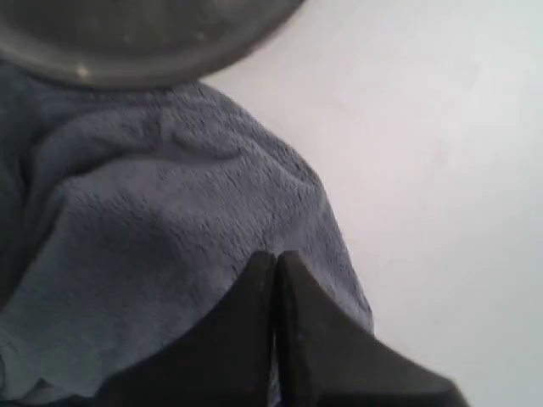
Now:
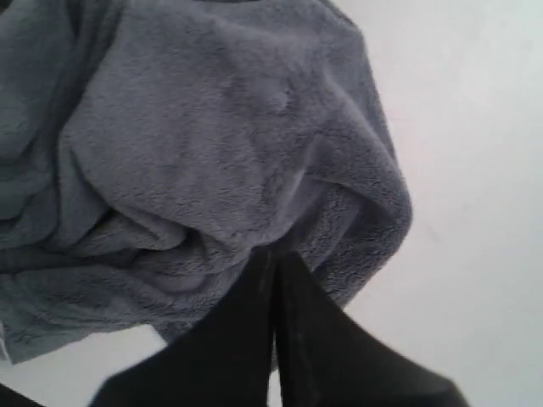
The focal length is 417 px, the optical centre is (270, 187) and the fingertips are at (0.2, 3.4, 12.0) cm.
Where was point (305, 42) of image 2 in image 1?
[256, 221]
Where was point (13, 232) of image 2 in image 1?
out of view
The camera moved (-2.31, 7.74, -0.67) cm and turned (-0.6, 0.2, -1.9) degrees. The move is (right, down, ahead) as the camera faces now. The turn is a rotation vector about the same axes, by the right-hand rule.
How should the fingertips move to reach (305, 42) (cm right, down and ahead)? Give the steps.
Match in image 1: (256, 221)
Lens distortion: small
With the camera's turn undone = (256, 221) rotated by (0.6, -0.2, 1.9) degrees = (254, 216)
Parallax in y = 216 − 42 = 174 px
Pixels from centre = 216 − 187 = 29 px
Depth = (focal length × move down − pixels from centre × move ahead) / parallax = (417 × 7.74 − 29 × (-0.67)) / 174 = (3227.58 − (-19.43)) / 174 = 3247.01 / 174 = 18.7 cm
Right of the camera = (x − centre x) × depth / focal length = (305 − 270) × 18.7 / 417 = 1.6 cm
Down from the camera = (y − centre y) × depth / focal length = (42 − 187) × 18.7 / 417 = -6.5 cm
Offset = (right, down, depth) − fingertips = (1.6, -6.5, 18.7) − (0.2, 3.4, 12.0) = (1.4, -9.9, 6.7) cm
Would the fingertips close on that exact spot? no
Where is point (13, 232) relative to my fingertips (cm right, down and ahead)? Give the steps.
Match in image 1: out of view, so can't triangulate
Depth ≈ 22.2 cm
Right of the camera ≈ -13.5 cm
Down from the camera ≈ 2.4 cm
Offset = (right, down, depth) − fingertips = (-13.5, 2.4, 22.2) − (0.2, 3.4, 12.0) = (-13.7, -1.0, 10.2) cm
Would the fingertips close on that exact spot? no
